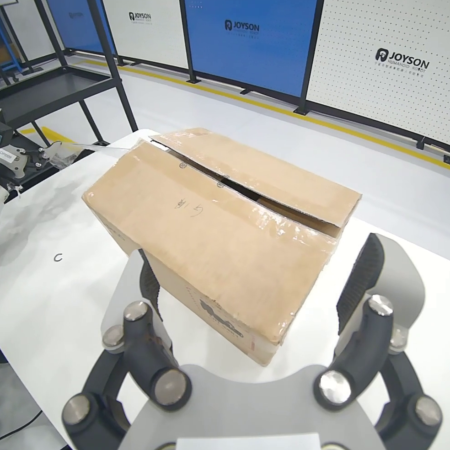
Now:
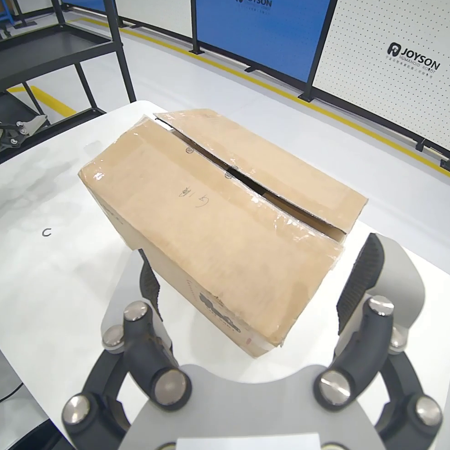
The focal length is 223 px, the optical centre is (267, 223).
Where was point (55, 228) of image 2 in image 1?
[65, 253]
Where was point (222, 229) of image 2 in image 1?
[216, 235]
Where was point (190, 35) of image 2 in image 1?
[186, 66]
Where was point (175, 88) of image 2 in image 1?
[176, 116]
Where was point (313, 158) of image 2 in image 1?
[315, 168]
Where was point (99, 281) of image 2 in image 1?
[108, 301]
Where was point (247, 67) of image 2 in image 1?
[242, 90]
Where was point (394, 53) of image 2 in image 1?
[382, 58]
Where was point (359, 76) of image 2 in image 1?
[350, 84]
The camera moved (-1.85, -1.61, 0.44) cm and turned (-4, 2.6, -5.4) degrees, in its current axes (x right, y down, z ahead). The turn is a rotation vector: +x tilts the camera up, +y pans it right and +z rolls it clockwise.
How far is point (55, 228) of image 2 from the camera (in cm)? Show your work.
In image 1: (65, 253)
Lens distortion: too large to triangulate
Depth: about 39.2 cm
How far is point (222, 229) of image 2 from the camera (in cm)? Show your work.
In image 1: (216, 235)
Lens distortion: small
Corrected for the turn = (216, 235) rotated by (4, -2.6, 5.4) degrees = (205, 214)
Disparity in x = 205 - 222 = -17 px
Pixels from centre = 205 - 267 = -62 px
Depth = (focal length * move right - pixels from centre * move ahead) / disparity = (223 * (-1.85) - (-62) * 0.44) / (-17) = (-412.55 - (-27.28)) / (-17) = -385.27 / (-17) = 22.7 cm
